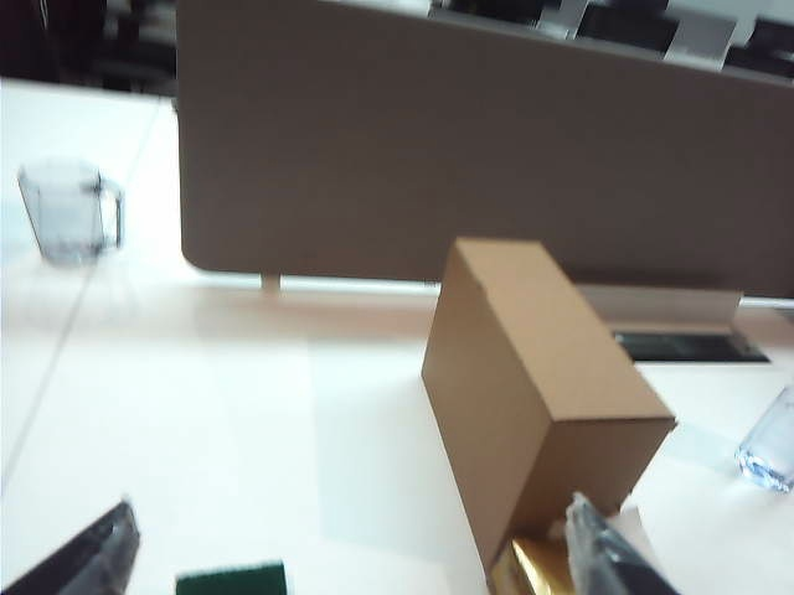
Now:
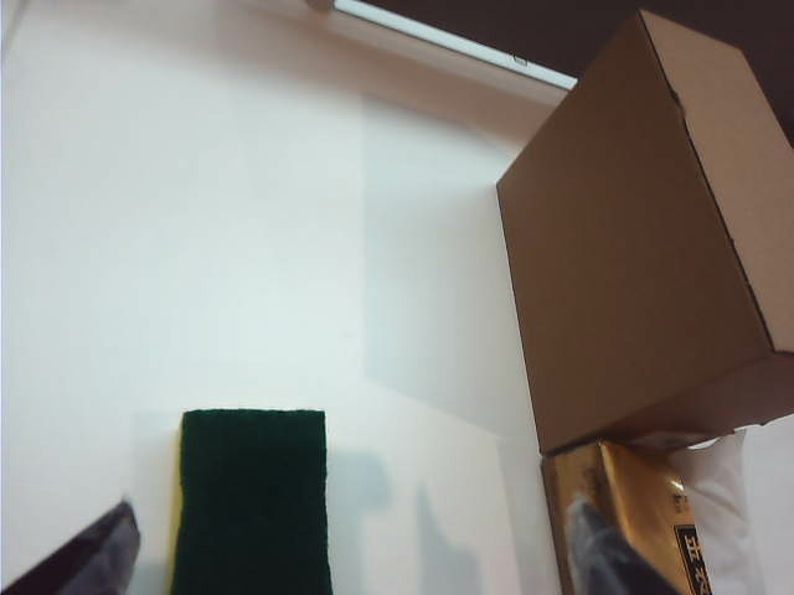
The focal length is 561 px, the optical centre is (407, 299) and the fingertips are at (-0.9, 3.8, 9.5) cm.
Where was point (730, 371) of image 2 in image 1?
[542, 445]
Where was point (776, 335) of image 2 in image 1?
[553, 412]
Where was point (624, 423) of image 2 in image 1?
[519, 517]
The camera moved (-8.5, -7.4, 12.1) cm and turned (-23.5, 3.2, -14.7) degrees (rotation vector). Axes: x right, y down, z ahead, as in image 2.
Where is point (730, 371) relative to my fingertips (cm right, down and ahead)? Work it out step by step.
In image 1: (542, 445)
Lens distortion: small
Without the rotation = (542, 445) rotated by (23.5, -3.2, 14.7) degrees = (495, 238)
Shift in x = 495 - 730 = -235 px
Pixels from centre = 495 - 407 = 88 px
Depth = (focal length · move right - pixels from centre · move ahead) / shift = (561 · (-8.5) - 88 · 12.1) / (-235) = (-4768.5 - 1064.8) / (-235) = -5833.3 / (-235) = 24.8 cm
Right of the camera ≈ 14.1 cm
Down from the camera ≈ 3.2 cm
Offset = (right, down, depth) - fingertips = (14.1, 3.2, 24.8) - (-0.9, 3.8, 9.5) = (15.0, -0.6, 15.3) cm
Would the fingertips close on that exact spot? no
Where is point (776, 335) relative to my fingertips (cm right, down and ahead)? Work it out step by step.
In image 1: (553, 412)
Lens distortion: small
Without the rotation = (553, 412) rotated by (23.5, -3.2, 14.7) degrees = (515, 210)
Shift in x = 515 - 776 = -261 px
Pixels from centre = 515 - 407 = 108 px
Depth = (focal length · move right - pixels from centre · move ahead) / shift = (561 · (-8.5) - 108 · 12.1) / (-261) = (-4768.5 - 1306.8) / (-261) = -6075.3 / (-261) = 23.3 cm
Right of the camera = (x - centre x) · depth / focal length = (776 - 407) · 23.3 / 561 = 15.3 cm
Down from the camera = (y - centre y) · depth / focal length = (335 - 299) · 23.3 / 561 = 1.5 cm
Offset = (right, down, depth) - fingertips = (15.3, 1.5, 23.3) - (-0.9, 3.8, 9.5) = (16.2, -2.3, 13.8) cm
Would the fingertips close on that exact spot? no
